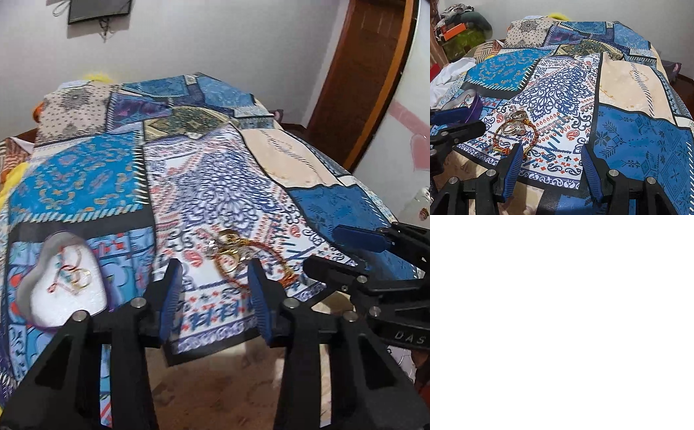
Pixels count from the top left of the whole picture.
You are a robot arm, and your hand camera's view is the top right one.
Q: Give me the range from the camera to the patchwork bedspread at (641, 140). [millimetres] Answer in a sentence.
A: From where the picture was taken, the patchwork bedspread at (641, 140) is about 148 millimetres away.
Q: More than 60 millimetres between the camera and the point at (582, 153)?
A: Yes.
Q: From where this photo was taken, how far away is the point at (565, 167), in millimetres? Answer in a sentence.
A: The camera is separated from the point at (565, 167) by 120 millimetres.
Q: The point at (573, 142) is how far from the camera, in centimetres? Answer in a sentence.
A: Measured from the camera, the point at (573, 142) is 15.3 centimetres away.
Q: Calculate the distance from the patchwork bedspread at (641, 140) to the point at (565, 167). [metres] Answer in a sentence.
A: In the real scene, the patchwork bedspread at (641, 140) and the point at (565, 167) are separated by 0.106 metres, point to point.
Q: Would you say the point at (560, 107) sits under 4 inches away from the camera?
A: No.
